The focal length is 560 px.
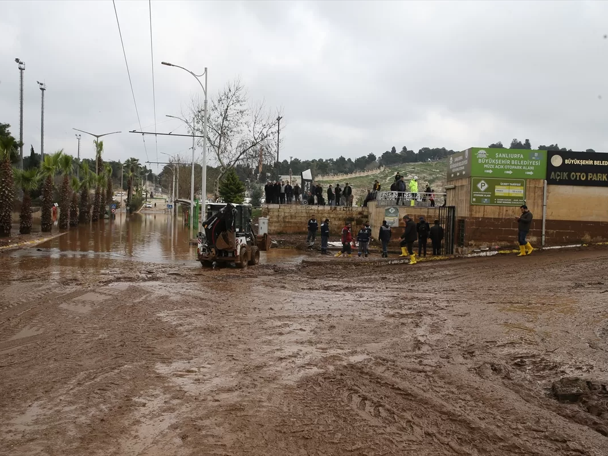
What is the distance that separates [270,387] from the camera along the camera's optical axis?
5.92m

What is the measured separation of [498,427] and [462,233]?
1911 cm

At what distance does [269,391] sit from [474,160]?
730 inches

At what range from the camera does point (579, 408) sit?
5315 mm

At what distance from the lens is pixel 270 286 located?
14139 millimetres

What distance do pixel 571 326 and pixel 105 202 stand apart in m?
59.6

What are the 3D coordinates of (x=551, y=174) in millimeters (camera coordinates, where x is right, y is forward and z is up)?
(9738, 22045, 2093)

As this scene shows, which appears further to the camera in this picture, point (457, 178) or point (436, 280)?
point (457, 178)

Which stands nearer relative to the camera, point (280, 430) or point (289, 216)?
point (280, 430)

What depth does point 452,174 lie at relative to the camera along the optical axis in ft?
84.1

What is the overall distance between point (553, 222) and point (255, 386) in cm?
1940

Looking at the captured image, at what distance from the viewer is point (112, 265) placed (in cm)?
1850

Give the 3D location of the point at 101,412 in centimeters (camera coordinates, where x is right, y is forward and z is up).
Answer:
(-184, 513, -168)

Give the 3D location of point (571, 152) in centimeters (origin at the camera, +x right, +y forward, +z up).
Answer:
(1046, 2196, 296)

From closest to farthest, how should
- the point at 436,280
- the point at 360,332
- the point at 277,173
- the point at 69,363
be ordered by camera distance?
the point at 69,363 < the point at 360,332 < the point at 436,280 < the point at 277,173

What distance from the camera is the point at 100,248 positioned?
83.2ft

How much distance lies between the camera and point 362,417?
508 centimetres

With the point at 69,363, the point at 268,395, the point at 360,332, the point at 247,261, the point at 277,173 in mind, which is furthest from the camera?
the point at 277,173

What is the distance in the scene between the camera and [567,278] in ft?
46.2

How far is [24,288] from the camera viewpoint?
12.8 metres

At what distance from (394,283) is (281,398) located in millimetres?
9522

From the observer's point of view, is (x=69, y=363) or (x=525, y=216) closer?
(x=69, y=363)

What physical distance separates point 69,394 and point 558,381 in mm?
5120
